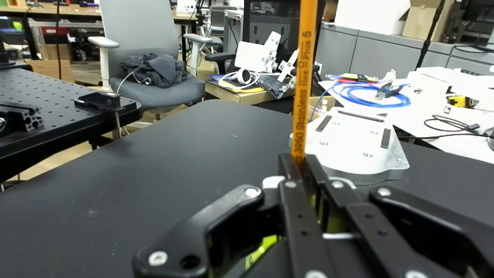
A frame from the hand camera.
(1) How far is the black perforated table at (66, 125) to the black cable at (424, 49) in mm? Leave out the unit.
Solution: 2006
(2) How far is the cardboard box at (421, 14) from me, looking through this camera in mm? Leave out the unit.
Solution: 1978
